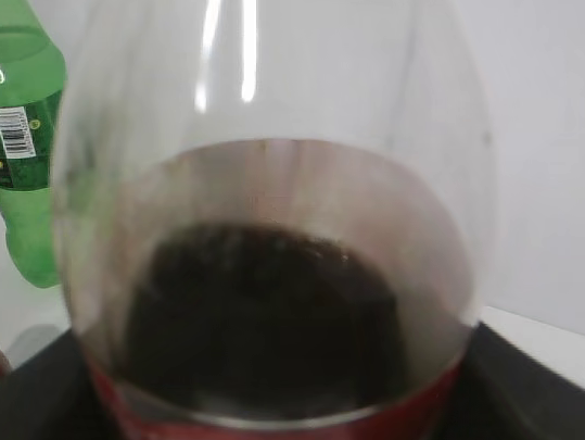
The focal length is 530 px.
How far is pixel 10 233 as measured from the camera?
1.145ft

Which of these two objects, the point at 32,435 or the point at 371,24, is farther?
the point at 371,24

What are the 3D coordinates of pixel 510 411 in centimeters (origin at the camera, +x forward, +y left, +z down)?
(6.9, -2.8, 2.4)

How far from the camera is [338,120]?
34.6 centimetres

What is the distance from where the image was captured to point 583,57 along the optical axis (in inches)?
10.94

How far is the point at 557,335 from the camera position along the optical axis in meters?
0.380

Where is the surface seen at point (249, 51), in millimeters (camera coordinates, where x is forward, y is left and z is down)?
(340, 28, -109)

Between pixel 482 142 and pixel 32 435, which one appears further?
pixel 482 142

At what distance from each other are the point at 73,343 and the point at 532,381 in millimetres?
71

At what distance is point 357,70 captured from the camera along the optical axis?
0.327m

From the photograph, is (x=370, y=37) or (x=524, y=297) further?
(x=524, y=297)

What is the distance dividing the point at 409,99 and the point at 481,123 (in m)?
0.045

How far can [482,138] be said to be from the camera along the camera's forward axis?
0.327 meters

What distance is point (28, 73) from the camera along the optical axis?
0.282 meters

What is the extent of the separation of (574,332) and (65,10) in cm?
42.3

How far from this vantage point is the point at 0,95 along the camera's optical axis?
10.98 inches

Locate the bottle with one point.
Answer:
(268, 175)

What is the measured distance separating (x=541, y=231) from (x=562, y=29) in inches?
5.21
